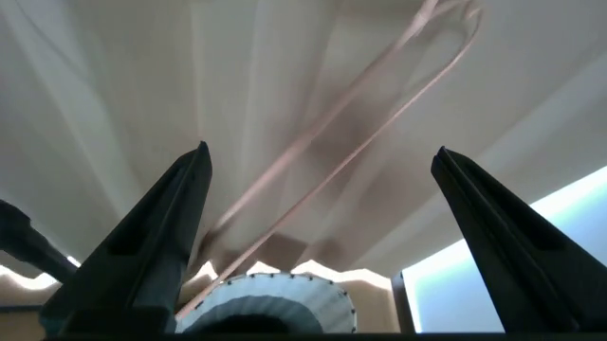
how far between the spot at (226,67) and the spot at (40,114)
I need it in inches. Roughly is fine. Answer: 10
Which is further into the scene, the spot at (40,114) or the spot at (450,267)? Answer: spot at (450,267)
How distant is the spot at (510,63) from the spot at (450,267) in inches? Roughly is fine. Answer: 28
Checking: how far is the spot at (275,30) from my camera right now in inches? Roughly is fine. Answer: 12
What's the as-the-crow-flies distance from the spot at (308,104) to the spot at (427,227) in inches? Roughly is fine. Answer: 23
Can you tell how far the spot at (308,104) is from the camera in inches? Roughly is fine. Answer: 16
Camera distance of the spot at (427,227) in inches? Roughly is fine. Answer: 32
